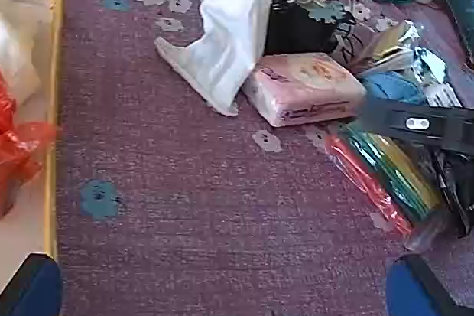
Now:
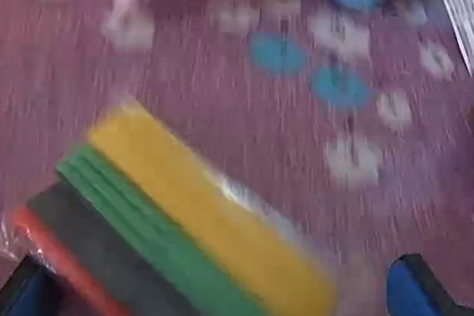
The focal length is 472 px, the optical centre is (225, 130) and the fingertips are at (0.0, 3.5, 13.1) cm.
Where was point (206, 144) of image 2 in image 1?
[315, 208]
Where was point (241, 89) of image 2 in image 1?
[328, 178]
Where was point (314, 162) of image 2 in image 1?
[366, 220]
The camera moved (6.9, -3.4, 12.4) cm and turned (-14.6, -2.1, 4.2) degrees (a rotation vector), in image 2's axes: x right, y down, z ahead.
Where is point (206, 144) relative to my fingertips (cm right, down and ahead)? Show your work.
In image 1: (315, 208)
Lens distortion: small
With the camera's turn undone = (315, 208) rotated by (14.6, 2.1, -4.2) degrees = (333, 80)
Disparity in x = 333 - 206 = 127 px
Pixels from centre = 333 - 225 = 108 px
Depth = (focal length × move right - pixels from centre × move ahead) / disparity = (472 × 6.9 - 108 × 12.4) / 127 = (3256.8 - 1339.2) / 127 = 1917.6 / 127 = 15.1 cm
Right of the camera = (x - centre x) × depth / focal length = (206 - 225) × 15.1 / 472 = -0.6 cm
Down from the camera = (y - centre y) × depth / focal length = (144 - 130) × 15.1 / 472 = 0.4 cm
From the fingertips = (right, down, depth) - fingertips = (-0.6, 0.4, 15.1) - (0.0, 3.5, 13.1) = (-0.6, -3.1, 2.0) cm
Between the fingers? no
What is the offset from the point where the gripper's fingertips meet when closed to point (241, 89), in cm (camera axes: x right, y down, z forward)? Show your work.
In image 1: (328, 178)
Lens distortion: small
With the camera's turn undone = (328, 178) rotated by (14.6, 2.1, -4.2) degrees = (346, 48)
Disparity in x = 346 - 241 = 105 px
Pixels from centre = 346 - 225 = 121 px
Depth = (focal length × move right - pixels from centre × move ahead) / disparity = (472 × 6.9 - 121 × 12.4) / 105 = (3256.8 - 1500.4) / 105 = 1756.4 / 105 = 16.7 cm
Right of the camera = (x - centre x) × depth / focal length = (241 - 225) × 16.7 / 472 = 0.6 cm
Down from the camera = (y - centre y) × depth / focal length = (89 - 130) × 16.7 / 472 = -1.5 cm
From the fingertips = (right, down, depth) - fingertips = (0.6, -1.5, 16.7) - (0.0, 3.5, 13.1) = (0.6, -5.0, 3.6) cm
Between the fingers? no
